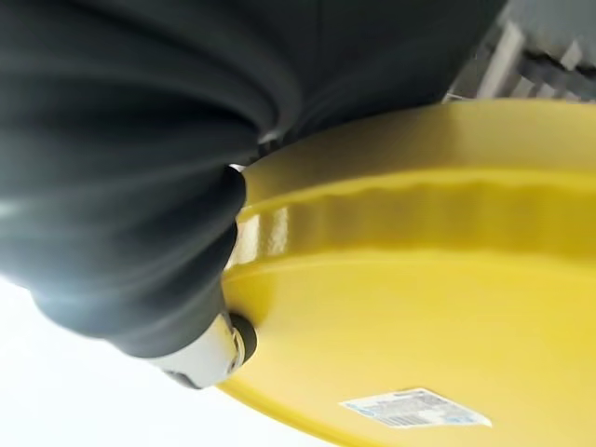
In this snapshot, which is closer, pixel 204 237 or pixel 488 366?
pixel 204 237

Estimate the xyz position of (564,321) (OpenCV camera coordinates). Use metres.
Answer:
(0.083, 0.025, 0.087)

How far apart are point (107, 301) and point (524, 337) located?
0.12 meters

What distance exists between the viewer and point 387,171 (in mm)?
70

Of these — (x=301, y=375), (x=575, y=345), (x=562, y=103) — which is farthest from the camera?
(x=301, y=375)

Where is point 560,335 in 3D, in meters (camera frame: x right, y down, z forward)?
(0.086, 0.031, 0.091)

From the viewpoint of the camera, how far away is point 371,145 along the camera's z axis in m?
0.08

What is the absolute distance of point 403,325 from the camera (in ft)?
0.36

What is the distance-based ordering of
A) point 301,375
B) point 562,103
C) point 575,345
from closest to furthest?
point 562,103 < point 575,345 < point 301,375

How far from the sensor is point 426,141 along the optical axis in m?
0.07

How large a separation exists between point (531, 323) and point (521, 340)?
0.01 m

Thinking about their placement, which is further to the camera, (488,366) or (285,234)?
(488,366)

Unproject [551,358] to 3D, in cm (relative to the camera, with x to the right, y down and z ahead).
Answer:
(9.2, 4.1, 10.0)

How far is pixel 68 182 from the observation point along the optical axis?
46 millimetres

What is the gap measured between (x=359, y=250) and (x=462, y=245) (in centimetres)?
2.1

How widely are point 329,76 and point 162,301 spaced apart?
0.07 meters

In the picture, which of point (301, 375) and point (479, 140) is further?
point (301, 375)

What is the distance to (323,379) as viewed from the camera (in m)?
0.16

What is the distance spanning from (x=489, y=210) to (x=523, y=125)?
0.02 m

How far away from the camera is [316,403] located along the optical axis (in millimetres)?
191

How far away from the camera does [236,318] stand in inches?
5.07

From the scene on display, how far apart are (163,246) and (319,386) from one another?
0.15m

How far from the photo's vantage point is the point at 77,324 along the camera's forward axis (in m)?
0.07
